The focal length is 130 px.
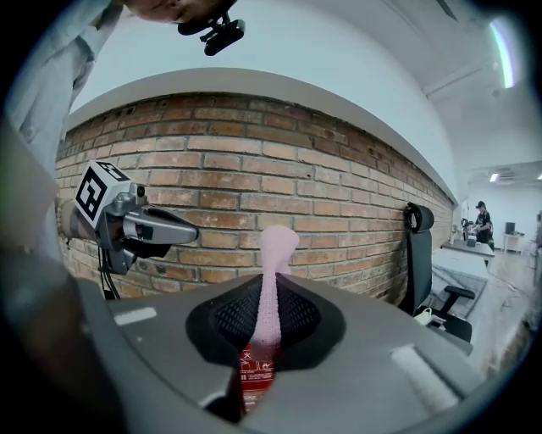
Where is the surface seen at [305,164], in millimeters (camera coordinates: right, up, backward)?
(117, 167, -421)

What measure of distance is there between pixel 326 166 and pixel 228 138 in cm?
35.5

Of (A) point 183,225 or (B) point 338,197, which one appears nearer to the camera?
(A) point 183,225

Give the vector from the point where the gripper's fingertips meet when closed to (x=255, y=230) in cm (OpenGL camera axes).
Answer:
(-4.3, -0.3, -28.5)

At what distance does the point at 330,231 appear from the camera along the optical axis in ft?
1.467

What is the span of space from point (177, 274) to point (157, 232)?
1.000 feet

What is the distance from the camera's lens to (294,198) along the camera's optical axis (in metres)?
0.413

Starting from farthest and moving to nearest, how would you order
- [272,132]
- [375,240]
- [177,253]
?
1. [375,240]
2. [272,132]
3. [177,253]

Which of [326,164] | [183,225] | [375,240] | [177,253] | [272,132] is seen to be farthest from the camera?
[375,240]

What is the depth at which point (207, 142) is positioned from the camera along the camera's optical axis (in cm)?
35.0

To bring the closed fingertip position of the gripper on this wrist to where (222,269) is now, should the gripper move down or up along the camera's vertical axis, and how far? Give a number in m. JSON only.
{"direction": "down", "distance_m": 0.125}

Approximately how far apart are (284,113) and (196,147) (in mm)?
328

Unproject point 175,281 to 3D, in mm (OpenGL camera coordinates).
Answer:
(-318, -229, -337)

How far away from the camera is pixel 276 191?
401 millimetres

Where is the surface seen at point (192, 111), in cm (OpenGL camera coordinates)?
(-27.2, 35.2, -33.2)

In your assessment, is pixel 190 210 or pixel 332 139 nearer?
pixel 190 210

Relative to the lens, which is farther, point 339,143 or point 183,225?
point 339,143

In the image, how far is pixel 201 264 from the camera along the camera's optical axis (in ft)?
1.173

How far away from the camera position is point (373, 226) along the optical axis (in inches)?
19.65

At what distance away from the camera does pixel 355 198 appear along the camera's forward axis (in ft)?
1.542

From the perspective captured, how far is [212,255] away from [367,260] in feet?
2.157

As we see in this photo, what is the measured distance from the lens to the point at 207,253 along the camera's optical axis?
14.18 inches

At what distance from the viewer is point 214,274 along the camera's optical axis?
0.366 metres

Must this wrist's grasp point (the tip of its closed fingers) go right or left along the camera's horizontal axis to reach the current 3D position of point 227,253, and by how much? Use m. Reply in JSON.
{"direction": "left", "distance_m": 0.129}

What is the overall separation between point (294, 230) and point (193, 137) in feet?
1.472

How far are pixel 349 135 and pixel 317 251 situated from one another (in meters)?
0.511

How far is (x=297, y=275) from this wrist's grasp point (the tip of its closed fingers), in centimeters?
37.3
